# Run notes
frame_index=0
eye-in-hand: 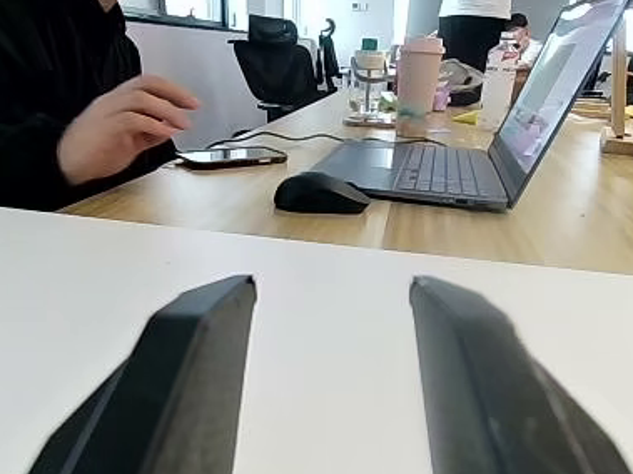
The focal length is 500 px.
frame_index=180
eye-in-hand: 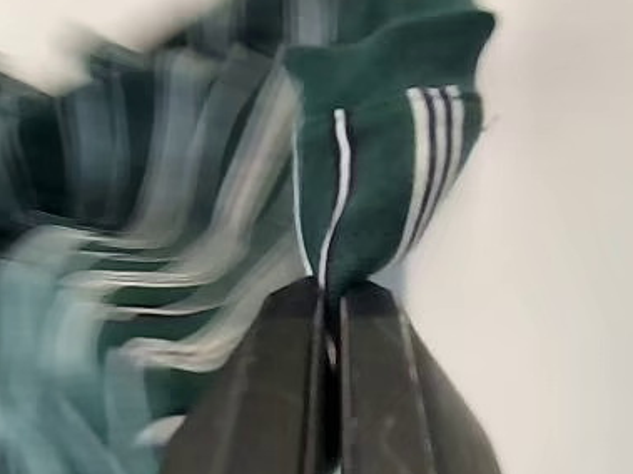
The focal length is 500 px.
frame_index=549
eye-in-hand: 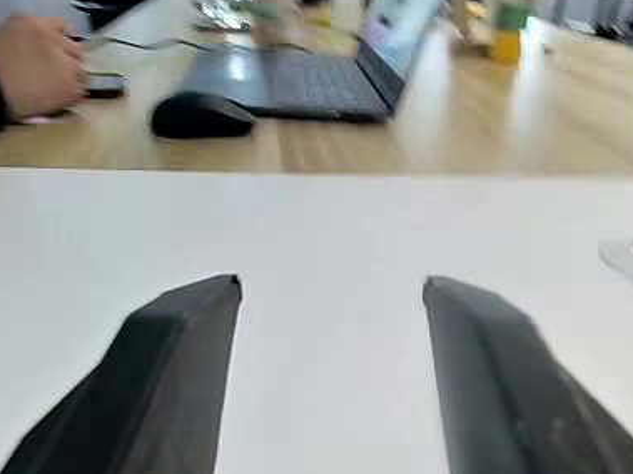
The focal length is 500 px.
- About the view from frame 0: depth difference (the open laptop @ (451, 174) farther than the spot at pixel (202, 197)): 3 inches
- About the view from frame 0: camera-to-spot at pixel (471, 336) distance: 3 inches
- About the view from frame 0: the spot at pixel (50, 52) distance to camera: 28 inches
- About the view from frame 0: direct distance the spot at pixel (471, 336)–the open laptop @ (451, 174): 22 inches
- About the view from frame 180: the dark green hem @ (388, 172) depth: 3 inches
